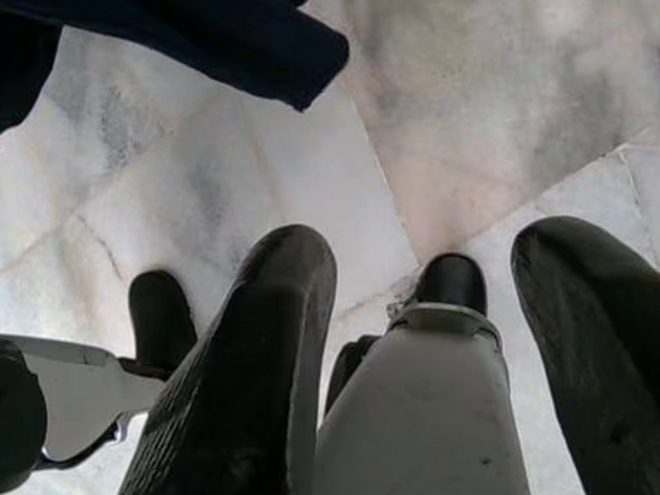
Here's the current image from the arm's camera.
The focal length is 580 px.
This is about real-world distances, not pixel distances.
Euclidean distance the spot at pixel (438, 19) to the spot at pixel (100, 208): 17 in
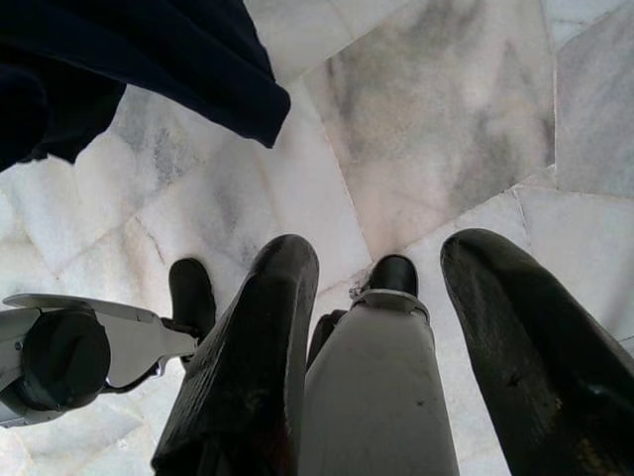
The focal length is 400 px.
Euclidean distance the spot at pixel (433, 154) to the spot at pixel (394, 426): 20 in
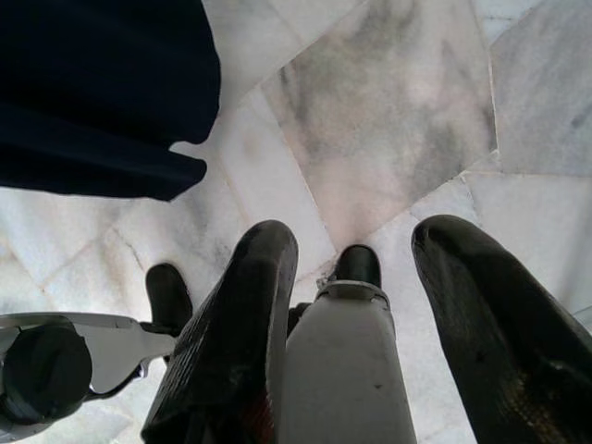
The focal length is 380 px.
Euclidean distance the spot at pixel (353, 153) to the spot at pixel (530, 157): 10 in
